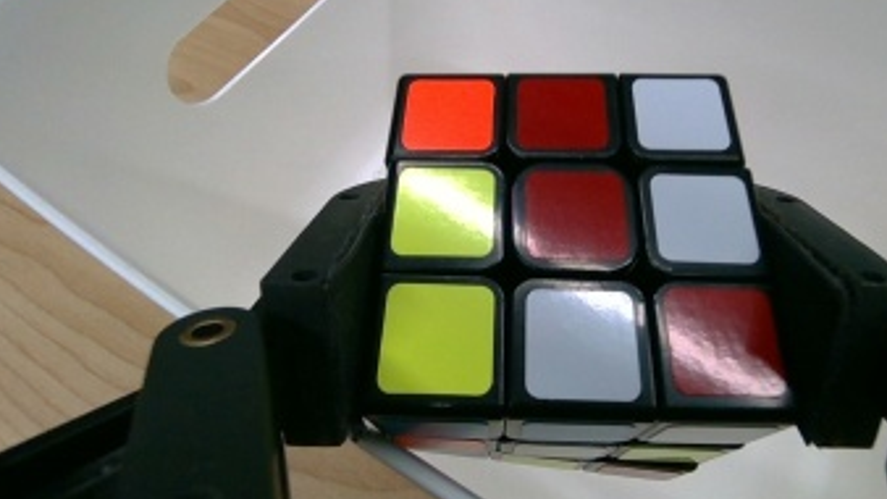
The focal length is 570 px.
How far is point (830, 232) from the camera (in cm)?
8.2
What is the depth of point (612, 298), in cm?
8.3
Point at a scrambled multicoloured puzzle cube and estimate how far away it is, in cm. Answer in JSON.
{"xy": [578, 353], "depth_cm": 7.9}
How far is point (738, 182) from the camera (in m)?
0.093
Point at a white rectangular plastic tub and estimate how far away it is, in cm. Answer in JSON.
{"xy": [872, 1], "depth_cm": 17.2}
